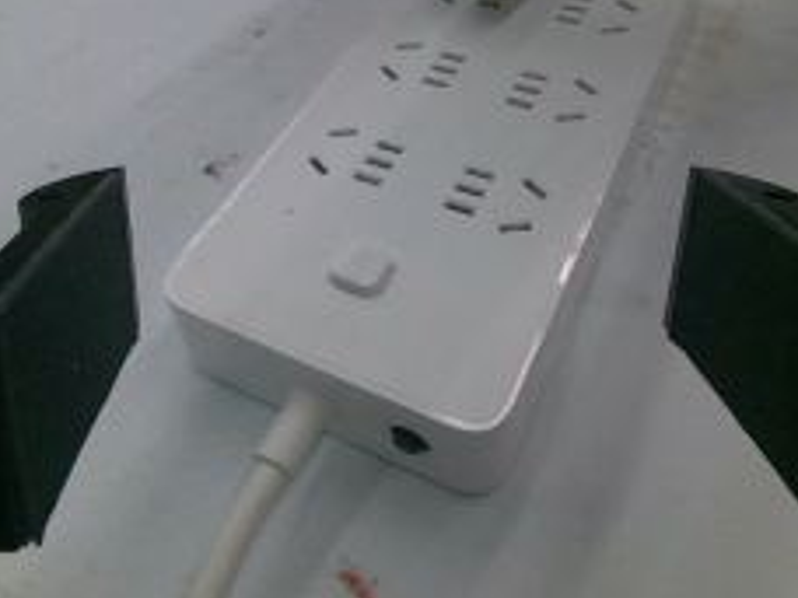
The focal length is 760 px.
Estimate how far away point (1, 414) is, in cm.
7.1
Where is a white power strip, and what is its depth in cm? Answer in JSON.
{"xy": [376, 285], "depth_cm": 17.0}
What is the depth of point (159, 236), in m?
0.231
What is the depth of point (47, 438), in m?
0.078
